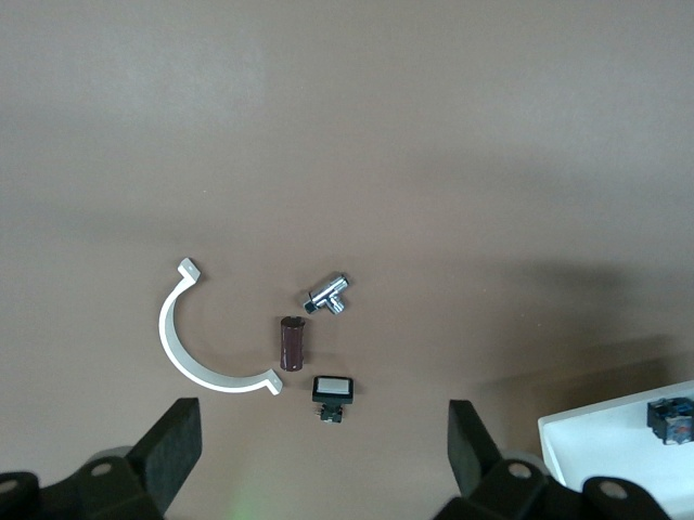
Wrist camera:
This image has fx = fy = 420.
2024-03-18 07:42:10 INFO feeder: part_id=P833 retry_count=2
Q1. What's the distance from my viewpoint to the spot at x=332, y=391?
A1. 51.9 cm

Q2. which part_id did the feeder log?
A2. The feeder logged part_id P833.

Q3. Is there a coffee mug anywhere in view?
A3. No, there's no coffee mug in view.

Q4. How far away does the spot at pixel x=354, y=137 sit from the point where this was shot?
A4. 44.7 cm

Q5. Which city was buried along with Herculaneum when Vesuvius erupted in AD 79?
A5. Pompeii was buried in the same eruption.

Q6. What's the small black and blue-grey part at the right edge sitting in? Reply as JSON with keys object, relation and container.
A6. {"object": "small black and blue-grey part", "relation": "in", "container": "white tray"}

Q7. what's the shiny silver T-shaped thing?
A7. A metal pipe fitting

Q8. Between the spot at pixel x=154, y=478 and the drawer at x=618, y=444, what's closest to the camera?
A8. the spot at pixel x=154, y=478

